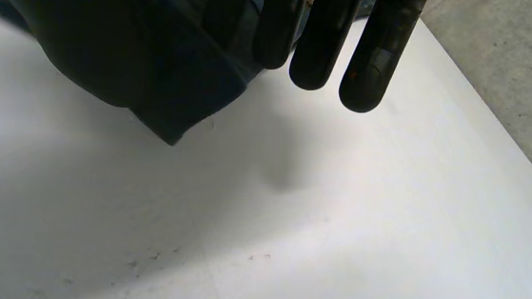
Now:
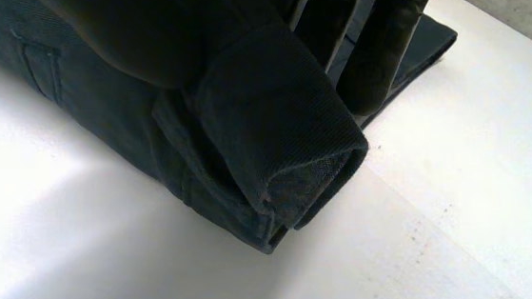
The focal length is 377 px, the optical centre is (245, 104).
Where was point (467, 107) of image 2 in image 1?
[398, 163]
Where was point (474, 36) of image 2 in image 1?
[459, 115]
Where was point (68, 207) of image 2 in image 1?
out of view
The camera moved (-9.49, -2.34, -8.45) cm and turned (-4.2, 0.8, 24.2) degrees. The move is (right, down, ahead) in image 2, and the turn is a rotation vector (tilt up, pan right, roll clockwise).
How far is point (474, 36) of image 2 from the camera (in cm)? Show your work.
Same point in image 1: (459, 115)
Lens distortion: small
Without the rotation = (459, 115) rotated by (4.2, -0.8, -24.2) degrees = (434, 0)
Shift in x = 434 − 474 = -40 px
Pixels from centre = 434 − 245 = 189 px
Depth = (focal length × move right − pixels from centre × move ahead) ÷ shift = (377 × (-9.49) − 189 × (-8.45)) ÷ (-40) = (-3577.73 − (-1597.05)) ÷ (-40) = -1980.68 ÷ (-40) = 49.5 cm
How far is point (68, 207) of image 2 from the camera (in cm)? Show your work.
Same point in image 1: out of view, so can't triangulate
Depth ≈ 14.6 cm
